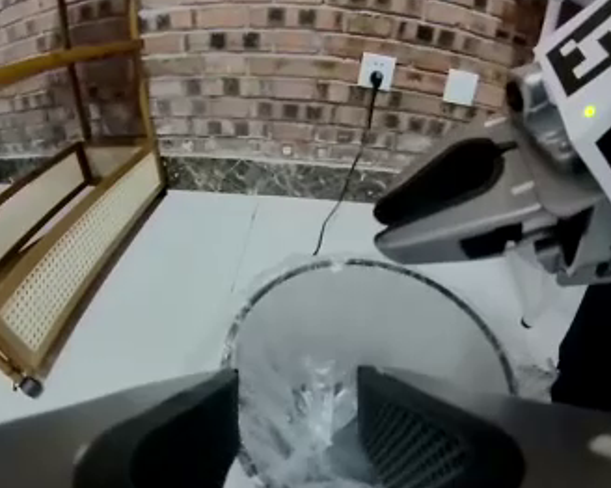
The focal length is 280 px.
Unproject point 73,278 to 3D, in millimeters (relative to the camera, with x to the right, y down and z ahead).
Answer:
(-433, 68, 433)

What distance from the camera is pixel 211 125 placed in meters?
0.740

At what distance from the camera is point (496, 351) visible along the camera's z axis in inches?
8.21

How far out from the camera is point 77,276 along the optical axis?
0.443 m

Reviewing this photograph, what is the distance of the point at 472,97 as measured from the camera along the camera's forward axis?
67.2 cm

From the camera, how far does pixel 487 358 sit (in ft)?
0.699

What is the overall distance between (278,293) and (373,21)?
0.689 metres

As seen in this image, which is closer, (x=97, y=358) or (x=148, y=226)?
(x=97, y=358)

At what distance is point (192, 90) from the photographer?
0.674m

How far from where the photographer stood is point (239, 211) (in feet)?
2.593

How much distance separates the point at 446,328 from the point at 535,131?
0.651ft

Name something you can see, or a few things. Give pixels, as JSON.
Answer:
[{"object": "trash bag", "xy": [319, 455]}]

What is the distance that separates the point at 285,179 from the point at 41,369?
2.475ft

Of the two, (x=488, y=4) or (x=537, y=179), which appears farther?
(x=488, y=4)

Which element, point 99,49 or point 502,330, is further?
point 502,330

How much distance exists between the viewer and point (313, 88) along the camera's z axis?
0.680 meters

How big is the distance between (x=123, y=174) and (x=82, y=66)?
1.368 ft

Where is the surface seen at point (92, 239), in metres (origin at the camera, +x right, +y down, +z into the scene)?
(-0.431, -0.007, 0.485)
